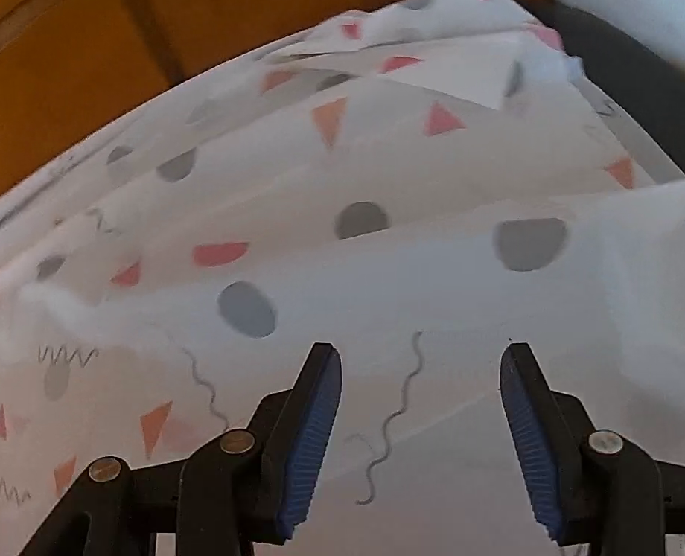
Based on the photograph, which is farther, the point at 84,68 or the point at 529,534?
the point at 84,68

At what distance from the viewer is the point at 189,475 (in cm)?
7.2

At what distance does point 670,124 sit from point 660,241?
15.6 centimetres

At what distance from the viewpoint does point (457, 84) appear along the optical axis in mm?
267

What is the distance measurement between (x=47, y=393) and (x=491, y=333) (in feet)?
0.973

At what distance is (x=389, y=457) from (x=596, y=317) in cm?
11.2

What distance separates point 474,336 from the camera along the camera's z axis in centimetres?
19.9

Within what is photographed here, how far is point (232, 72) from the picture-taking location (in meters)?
0.353

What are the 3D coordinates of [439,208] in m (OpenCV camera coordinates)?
(0.056, -0.040, 0.259)

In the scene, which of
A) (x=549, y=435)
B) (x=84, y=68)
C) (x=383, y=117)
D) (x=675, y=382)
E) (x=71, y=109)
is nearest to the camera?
(x=549, y=435)

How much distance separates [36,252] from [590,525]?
1.221 feet

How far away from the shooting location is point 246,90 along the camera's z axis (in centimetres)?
34.7

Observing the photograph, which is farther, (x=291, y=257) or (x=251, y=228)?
(x=251, y=228)

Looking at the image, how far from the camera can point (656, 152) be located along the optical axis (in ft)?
0.781

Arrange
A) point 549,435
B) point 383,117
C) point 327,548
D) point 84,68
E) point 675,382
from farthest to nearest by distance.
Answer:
point 84,68, point 383,117, point 327,548, point 675,382, point 549,435

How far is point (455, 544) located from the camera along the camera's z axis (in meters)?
0.171

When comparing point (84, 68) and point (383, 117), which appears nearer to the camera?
point (383, 117)

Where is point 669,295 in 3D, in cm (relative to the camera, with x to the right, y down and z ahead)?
(13.7, 1.1, 15.8)

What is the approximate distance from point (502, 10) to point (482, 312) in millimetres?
210

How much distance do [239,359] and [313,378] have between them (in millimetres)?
149

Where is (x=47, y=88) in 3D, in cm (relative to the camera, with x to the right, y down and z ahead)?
(-26.7, -15.2, 31.5)

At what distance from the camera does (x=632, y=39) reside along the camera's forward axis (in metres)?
0.304

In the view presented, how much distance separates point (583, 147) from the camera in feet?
0.825
